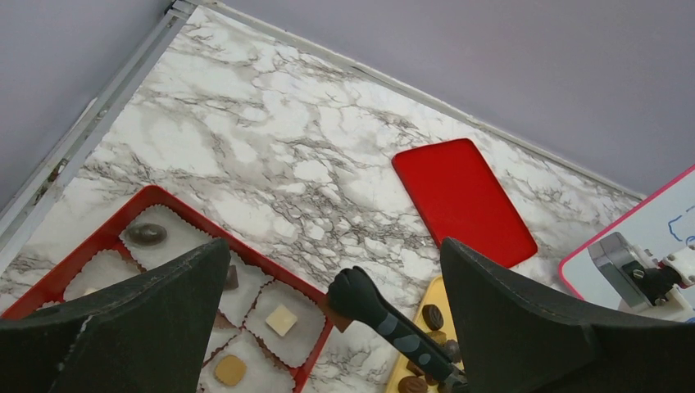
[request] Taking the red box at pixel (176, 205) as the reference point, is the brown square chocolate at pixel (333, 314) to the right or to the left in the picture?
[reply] Right
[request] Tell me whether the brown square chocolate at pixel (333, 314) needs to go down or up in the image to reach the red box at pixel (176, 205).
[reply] Up
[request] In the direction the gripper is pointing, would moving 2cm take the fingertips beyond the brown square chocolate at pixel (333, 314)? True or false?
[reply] False
